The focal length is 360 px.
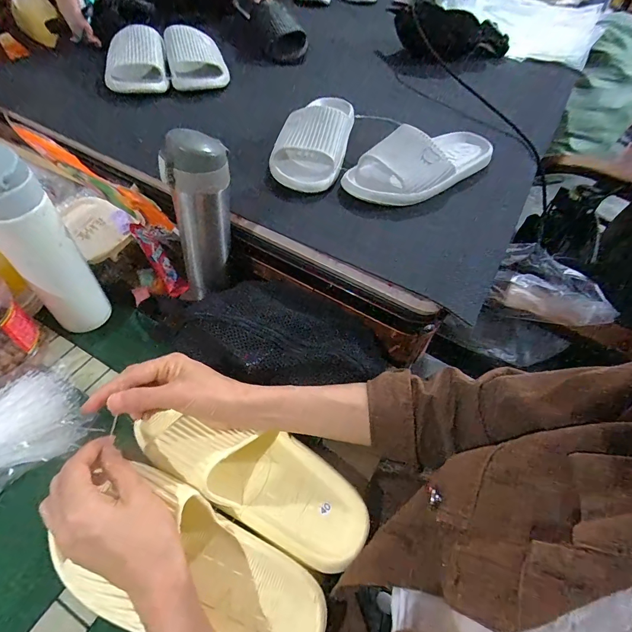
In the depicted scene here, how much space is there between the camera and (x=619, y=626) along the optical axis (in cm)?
16.8

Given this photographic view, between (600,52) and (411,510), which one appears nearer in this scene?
(411,510)

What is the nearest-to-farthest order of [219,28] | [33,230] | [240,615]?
[240,615], [33,230], [219,28]

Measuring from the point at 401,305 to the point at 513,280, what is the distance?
0.322 metres

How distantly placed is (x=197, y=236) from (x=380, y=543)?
1.278 ft

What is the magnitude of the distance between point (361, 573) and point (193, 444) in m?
0.193

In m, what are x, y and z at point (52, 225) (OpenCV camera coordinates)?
(-0.271, -0.093, 0.373)

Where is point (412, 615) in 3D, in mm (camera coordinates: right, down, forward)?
(77, 239, 289)

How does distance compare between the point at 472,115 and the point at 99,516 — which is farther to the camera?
the point at 472,115

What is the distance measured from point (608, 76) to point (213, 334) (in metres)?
1.862

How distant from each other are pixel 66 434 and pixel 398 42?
1068 millimetres

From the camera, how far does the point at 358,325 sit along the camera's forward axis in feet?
1.638

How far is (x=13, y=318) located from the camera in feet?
1.351

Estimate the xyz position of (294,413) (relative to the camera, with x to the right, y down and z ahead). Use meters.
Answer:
(-0.021, 0.097, 0.360)

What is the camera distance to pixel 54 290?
41.1cm

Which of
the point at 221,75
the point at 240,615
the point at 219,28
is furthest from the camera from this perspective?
the point at 219,28

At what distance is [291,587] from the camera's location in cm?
31.4

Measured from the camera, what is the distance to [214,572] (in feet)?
1.049

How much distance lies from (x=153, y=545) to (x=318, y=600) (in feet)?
0.480

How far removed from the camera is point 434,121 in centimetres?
77.3

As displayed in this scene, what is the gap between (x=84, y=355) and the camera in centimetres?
46.5

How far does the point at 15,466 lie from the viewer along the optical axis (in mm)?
366

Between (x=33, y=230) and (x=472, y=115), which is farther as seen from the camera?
(x=472, y=115)
